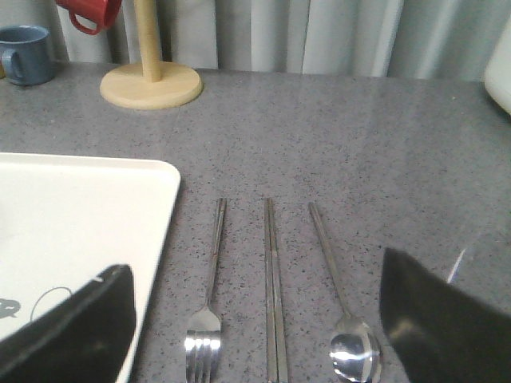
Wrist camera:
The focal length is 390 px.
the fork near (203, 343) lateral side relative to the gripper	Left
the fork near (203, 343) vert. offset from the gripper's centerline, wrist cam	Down 13.5 cm
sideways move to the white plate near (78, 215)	Left 17.1 cm
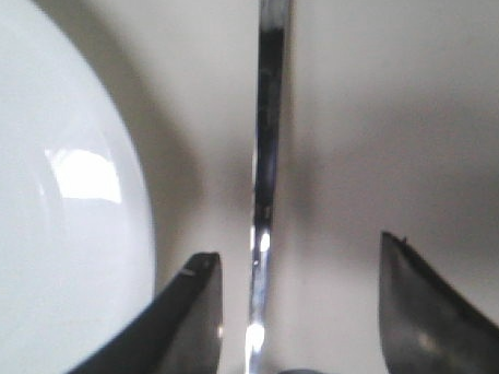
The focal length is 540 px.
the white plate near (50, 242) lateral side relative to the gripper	Left
